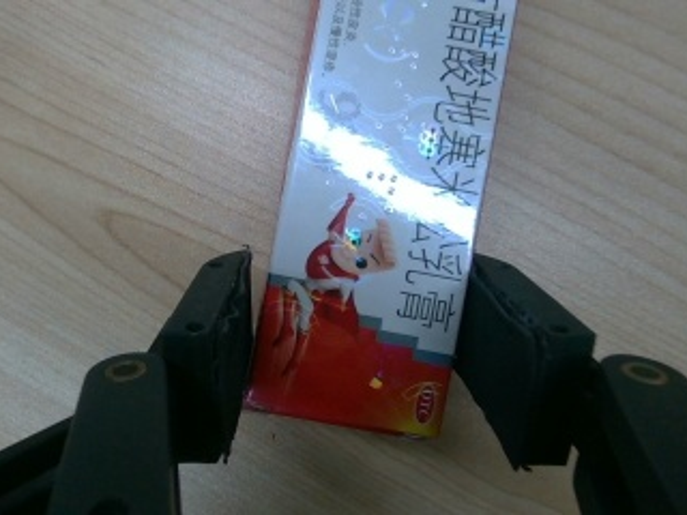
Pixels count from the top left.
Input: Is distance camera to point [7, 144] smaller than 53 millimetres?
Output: nope
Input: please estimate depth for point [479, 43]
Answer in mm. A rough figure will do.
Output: 82 millimetres
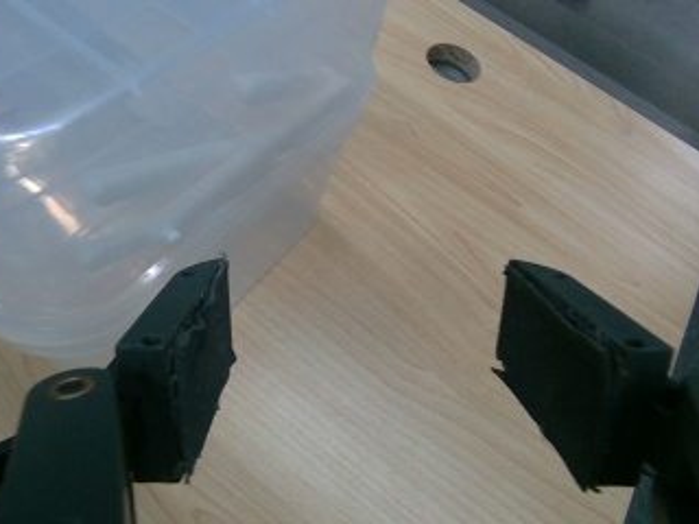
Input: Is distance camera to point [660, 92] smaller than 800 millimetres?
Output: nope
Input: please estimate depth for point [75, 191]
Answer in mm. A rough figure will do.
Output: 274 millimetres
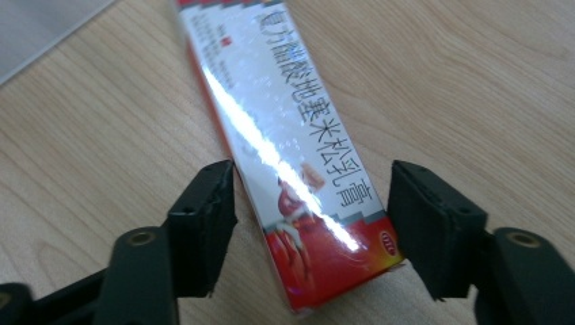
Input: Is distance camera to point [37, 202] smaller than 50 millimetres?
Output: nope
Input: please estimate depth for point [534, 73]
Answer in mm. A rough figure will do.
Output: 144 millimetres
